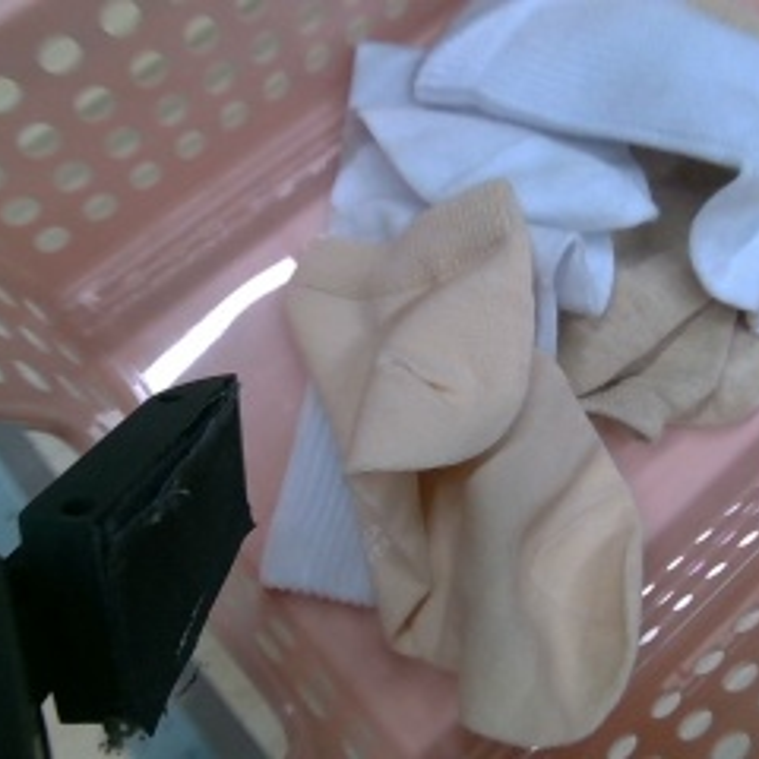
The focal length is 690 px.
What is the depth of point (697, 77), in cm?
18.0
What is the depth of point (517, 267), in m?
0.160
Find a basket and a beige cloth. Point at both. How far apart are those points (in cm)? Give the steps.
Basket: pixel (58, 185), depth ≈ 16.9 cm
Beige cloth: pixel (488, 488), depth ≈ 15.2 cm
Offset in the image plane ≈ 12.8 cm
Depth offset = 16.9 - 15.2 = 1.7 cm
Total distance = √(offset in the image plane² + depth offset²) = √(12.8² + 1.7²) = 12.9 cm
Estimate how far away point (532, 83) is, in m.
0.191
